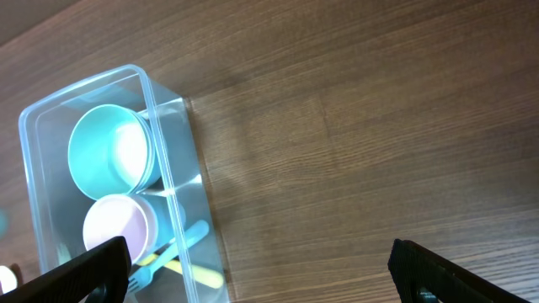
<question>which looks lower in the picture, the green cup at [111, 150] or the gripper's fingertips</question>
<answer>The gripper's fingertips.</answer>
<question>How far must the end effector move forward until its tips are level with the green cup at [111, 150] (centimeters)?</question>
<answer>~27.2 cm.</answer>
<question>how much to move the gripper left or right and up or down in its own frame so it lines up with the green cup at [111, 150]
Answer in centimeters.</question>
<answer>21.9 cm to the left, then 8.6 cm down.</answer>
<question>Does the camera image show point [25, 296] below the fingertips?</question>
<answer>Yes.</answer>
